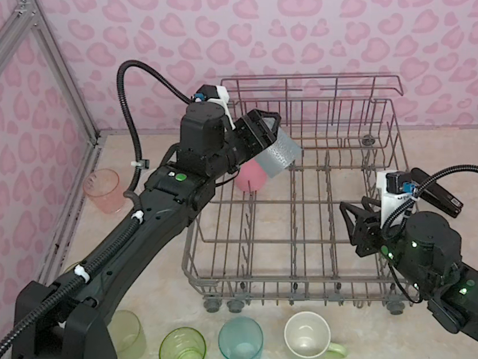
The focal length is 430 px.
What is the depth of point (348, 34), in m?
1.039
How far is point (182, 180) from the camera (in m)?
0.597
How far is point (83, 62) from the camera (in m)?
1.085
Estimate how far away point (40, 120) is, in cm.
103.2
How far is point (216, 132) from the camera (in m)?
0.620
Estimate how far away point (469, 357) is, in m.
0.837
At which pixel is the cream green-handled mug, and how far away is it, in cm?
(307, 342), 84.4 cm
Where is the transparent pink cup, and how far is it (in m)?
(112, 196), 1.030 m
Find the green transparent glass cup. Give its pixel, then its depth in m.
(182, 352), 0.842 m
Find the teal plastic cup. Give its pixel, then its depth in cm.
(241, 341), 85.3 cm
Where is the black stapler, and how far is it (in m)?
(443, 196), 1.037 m
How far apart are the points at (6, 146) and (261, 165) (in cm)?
55.4
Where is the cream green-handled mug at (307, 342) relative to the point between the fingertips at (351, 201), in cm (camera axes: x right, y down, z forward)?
-7.3, 28.2, 7.0
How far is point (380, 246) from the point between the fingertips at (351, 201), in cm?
11.9
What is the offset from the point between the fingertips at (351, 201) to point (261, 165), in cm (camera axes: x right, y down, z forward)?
-16.2, -6.4, 1.4
